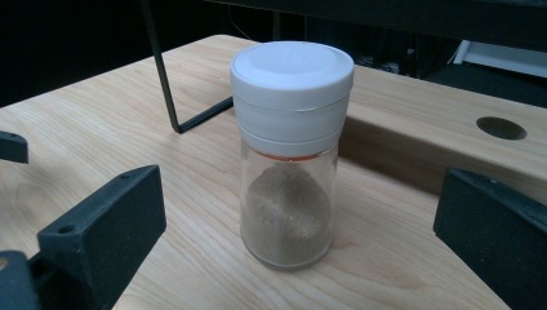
Question: Report the depth value at pixel (188, 191). Answer in centimetres.
Answer: Around 21.5cm

Question: How far does pixel (186, 89) lie from the point of view of this shot, in centimetres?
Answer: Around 34.5cm

Question: How much further from the camera does pixel (80, 87) appear to be than pixel (143, 133), in centimetres?
Answer: Around 7.9cm

